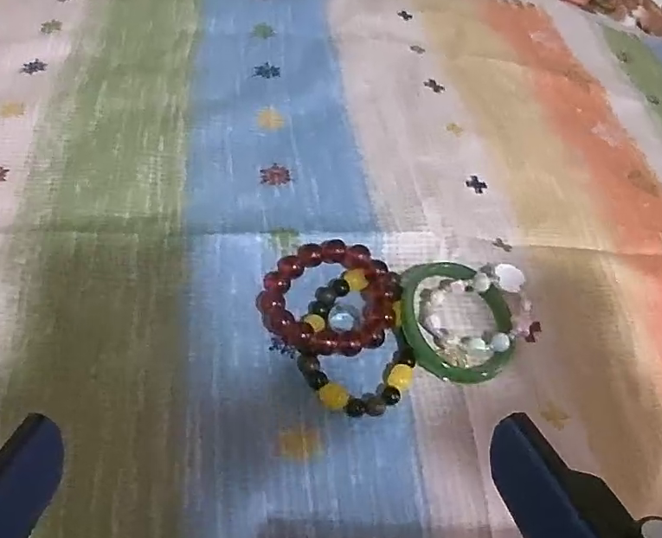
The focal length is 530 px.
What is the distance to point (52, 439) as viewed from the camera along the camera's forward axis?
0.312 feet

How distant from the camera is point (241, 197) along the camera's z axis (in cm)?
32.1

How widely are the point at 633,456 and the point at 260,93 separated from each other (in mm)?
356

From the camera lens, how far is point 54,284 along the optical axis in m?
0.26

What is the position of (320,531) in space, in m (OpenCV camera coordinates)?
(-0.003, 0.118, 0.219)

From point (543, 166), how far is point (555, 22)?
0.33 meters

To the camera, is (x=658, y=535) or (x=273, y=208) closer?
(x=658, y=535)

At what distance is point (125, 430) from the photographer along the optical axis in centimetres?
22.4

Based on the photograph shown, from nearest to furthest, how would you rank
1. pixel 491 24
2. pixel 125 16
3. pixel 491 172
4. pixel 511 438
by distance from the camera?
pixel 511 438, pixel 491 172, pixel 125 16, pixel 491 24

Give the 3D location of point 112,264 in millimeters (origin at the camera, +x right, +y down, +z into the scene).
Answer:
(-119, -3, 275)

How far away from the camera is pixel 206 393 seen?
0.809 feet

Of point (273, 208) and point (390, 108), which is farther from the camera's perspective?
point (390, 108)

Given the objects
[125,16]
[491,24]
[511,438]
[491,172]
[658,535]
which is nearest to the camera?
[658,535]

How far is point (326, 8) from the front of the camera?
48.1 centimetres

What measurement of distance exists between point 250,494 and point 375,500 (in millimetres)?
59

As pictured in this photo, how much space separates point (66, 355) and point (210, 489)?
0.321ft

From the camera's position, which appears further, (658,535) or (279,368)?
(279,368)

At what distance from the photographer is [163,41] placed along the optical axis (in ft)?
1.32

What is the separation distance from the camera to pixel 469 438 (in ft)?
0.85

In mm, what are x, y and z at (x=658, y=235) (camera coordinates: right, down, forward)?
(277, -28, 388)

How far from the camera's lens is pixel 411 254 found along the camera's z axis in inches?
12.55

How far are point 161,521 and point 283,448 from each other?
0.07 m

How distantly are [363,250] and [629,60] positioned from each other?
54.8 cm
